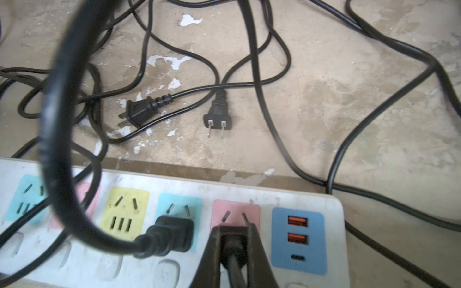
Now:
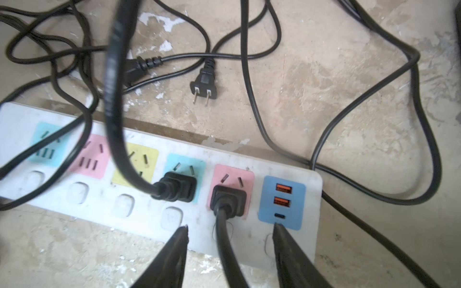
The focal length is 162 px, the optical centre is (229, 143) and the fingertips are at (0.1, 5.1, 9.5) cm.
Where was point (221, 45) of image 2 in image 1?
[230, 76]
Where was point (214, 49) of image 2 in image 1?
[223, 80]
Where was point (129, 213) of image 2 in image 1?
[116, 273]
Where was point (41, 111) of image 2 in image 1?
[26, 164]
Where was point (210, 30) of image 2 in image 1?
[217, 63]
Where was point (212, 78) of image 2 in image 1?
[225, 109]
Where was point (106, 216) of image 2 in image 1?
[90, 281]
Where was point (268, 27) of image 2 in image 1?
[275, 53]
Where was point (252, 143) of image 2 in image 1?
[278, 172]
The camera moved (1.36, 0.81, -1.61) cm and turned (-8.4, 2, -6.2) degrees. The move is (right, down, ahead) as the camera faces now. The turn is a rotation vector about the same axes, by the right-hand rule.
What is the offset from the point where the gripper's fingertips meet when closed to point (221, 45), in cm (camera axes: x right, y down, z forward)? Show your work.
In image 1: (230, 76)
Lens distortion: small
With the camera's turn undone = (230, 76) rotated by (8.4, -2, 6.2) degrees = (233, 46)
Parallax in x = 233 - 221 = 12 px
Pixels from centre = 233 - 229 = 4 px
Depth = (focal length * move right - pixels from centre * move ahead) / parallax = (162 * 1.36 - 4 * (-1.61)) / 12 = (220.32 - (-6.44)) / 12 = 226.76 / 12 = 18.9 cm
Right of the camera: about -0.9 cm
Down from the camera: about -10.7 cm
Offset = (right, down, depth) - fingertips = (-0.9, -10.7, 18.9) - (0.1, 5.1, 9.5) = (-1.0, -15.8, 9.4) cm
Between the fingers? no
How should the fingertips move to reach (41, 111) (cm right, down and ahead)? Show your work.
In image 1: (26, 164)
Lens distortion: small, but non-square pixels can throw off triangulation
Depth: about 15.0 cm
Right of the camera: about -17.5 cm
Down from the camera: about -2.7 cm
Offset = (right, down, depth) - fingertips = (-17.5, -2.7, 15.0) - (0.1, 5.1, 9.5) = (-17.6, -7.8, 5.5) cm
Between the fingers? no
